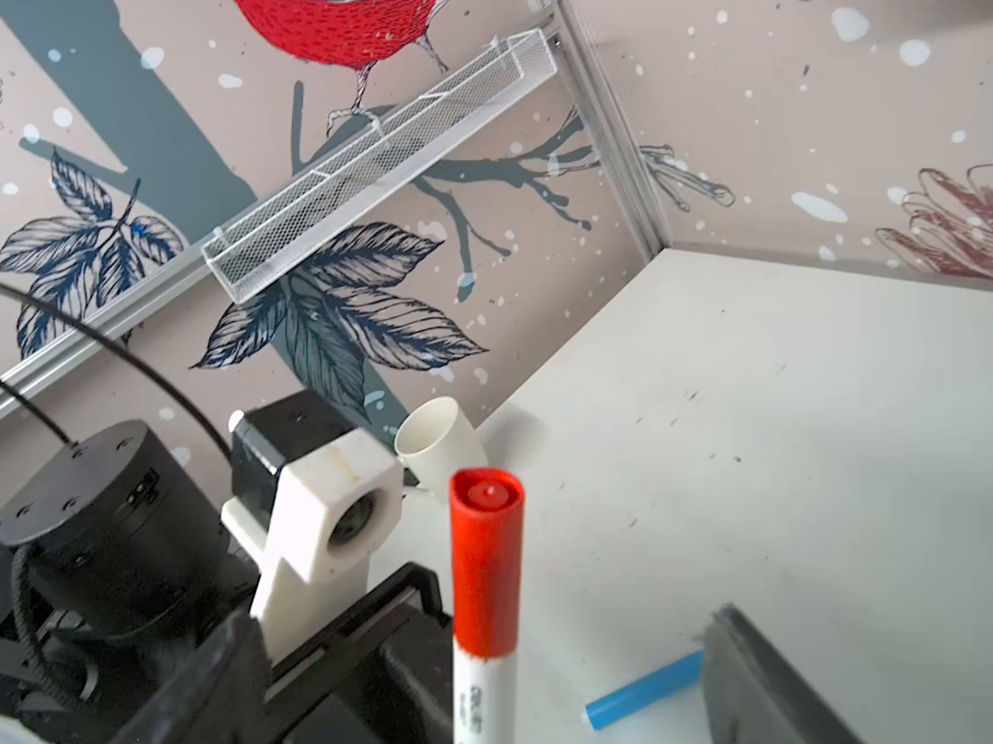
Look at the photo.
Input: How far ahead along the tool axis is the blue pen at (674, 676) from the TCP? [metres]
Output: 0.206 metres
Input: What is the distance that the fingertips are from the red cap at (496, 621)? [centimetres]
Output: 2.1 centimetres
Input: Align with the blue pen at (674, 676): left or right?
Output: right
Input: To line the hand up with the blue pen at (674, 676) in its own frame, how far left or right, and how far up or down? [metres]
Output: right by 0.133 metres, down by 0.325 metres
